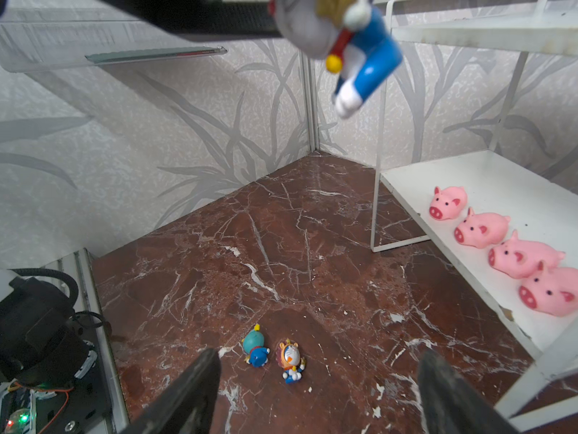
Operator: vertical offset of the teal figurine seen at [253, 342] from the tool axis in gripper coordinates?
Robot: 210 millimetres down
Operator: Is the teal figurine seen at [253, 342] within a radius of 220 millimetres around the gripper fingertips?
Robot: nope
